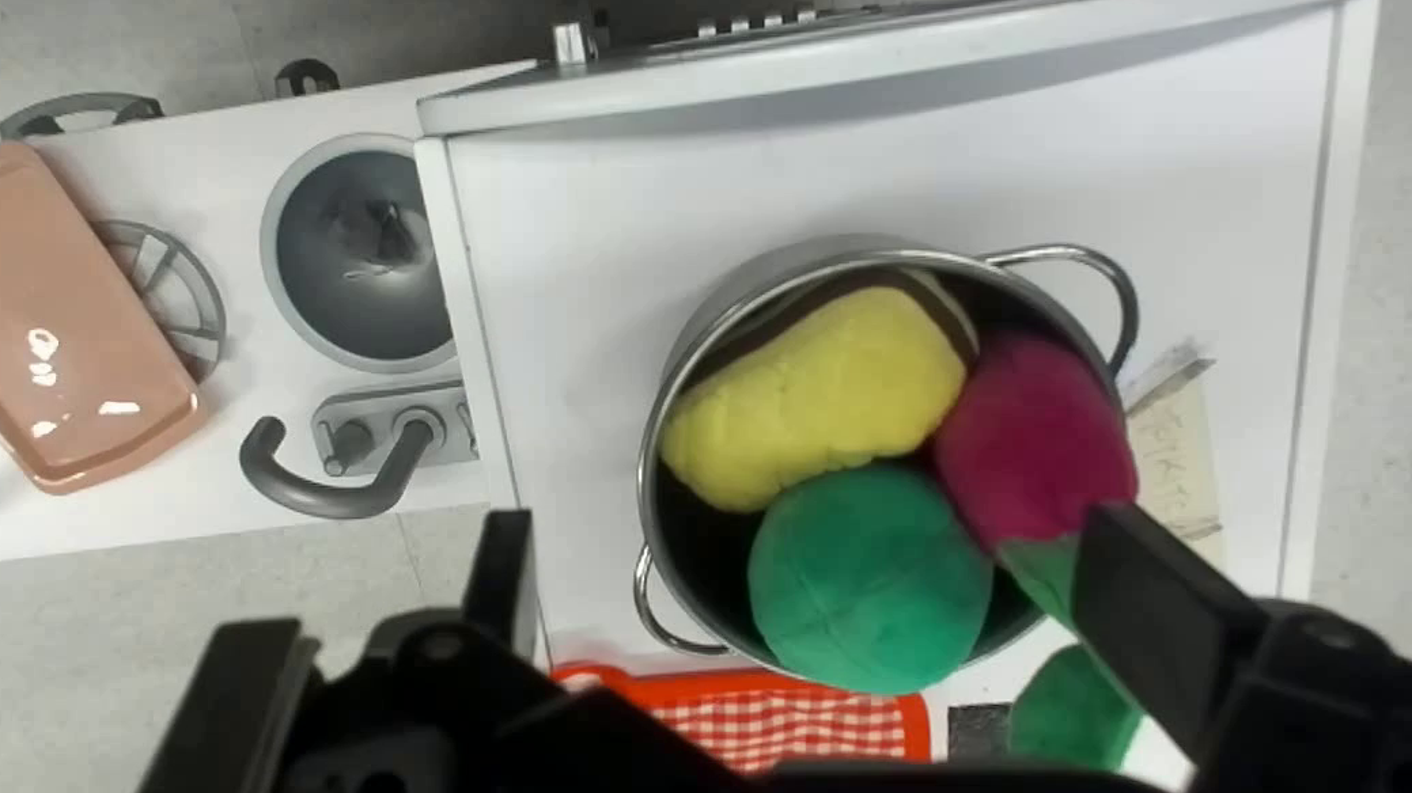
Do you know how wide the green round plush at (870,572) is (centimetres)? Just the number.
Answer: 5.8
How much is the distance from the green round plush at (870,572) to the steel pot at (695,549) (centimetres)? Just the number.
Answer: 5.6
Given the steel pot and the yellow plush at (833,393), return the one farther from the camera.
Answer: steel pot
